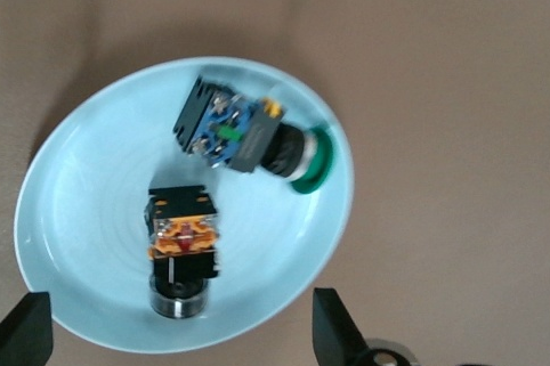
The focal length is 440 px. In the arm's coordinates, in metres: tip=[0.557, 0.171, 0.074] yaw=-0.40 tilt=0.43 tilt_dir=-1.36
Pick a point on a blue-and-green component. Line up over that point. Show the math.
Blue-and-green component: pixel (244, 133)
Spot straight below the gripper: (153, 189)
Error right in the image ≈ 0.042 m
Error up in the image ≈ 0.036 m
Image right, in the arm's axes = (cos(yaw), sin(yaw)) = (cos(-0.40), sin(-0.40)) = (0.921, -0.389)
Image up, in the arm's axes = (-sin(yaw), cos(yaw)) = (0.389, 0.921)
Move = error right × image right + error up × image up = 0.042 × (0.921, -0.389) + 0.036 × (0.389, 0.921) = (0.053, 0.017) m
New position = tip + move = (0.557, 0.171) + (0.053, 0.017) = (0.610, 0.188) m
Distance to move = √(0.053² + 0.017²) = 0.056 m
Lined up before moving (within 0.02 m)? 0.056 ≥ 0.02, so no
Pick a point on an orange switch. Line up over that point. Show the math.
Orange switch: pixel (182, 247)
Spot straight below the gripper: (153, 189)
Error right in the image ≈ 0.010 m
Error up in the image ≈ -0.024 m
Image right, in the arm's axes = (cos(yaw), sin(yaw)) = (cos(-0.40), sin(-0.40)) = (0.921, -0.389)
Image up, in the arm's axes = (-sin(yaw), cos(yaw)) = (0.389, 0.921)
Move = error right × image right + error up × image up = 0.010 × (0.921, -0.389) + (-0.024) × (0.389, 0.921) = (0.000, -0.026) m
New position = tip + move = (0.557, 0.171) + (0.000, -0.026) = (0.557, 0.145) m
Distance to move = √(0.000² + (-0.026)²) = 0.026 m
Lined up before moving (within 0.02 m)? 0.026 ≥ 0.02, so no
